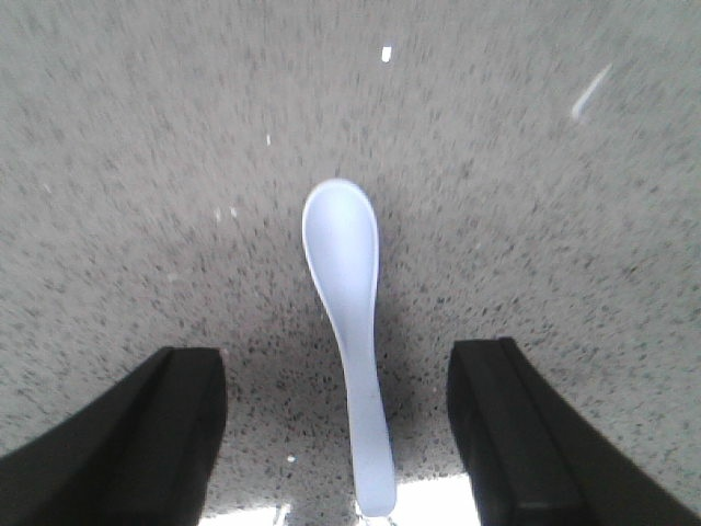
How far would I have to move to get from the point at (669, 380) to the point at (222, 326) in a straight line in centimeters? 21.3 cm.
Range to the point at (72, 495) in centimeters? 6.5 cm.
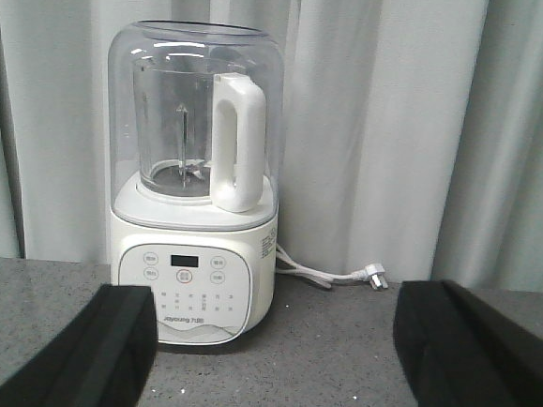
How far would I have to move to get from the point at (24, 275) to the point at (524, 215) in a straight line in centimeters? 75.9 cm.
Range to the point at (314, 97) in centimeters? 62.6 cm.
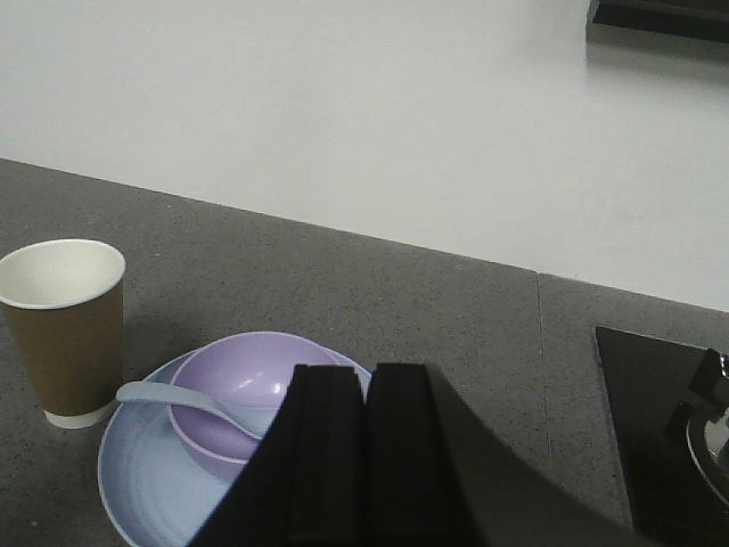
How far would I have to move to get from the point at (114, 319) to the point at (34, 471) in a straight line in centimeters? 12.2 cm.
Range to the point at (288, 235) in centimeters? 75.2 cm.
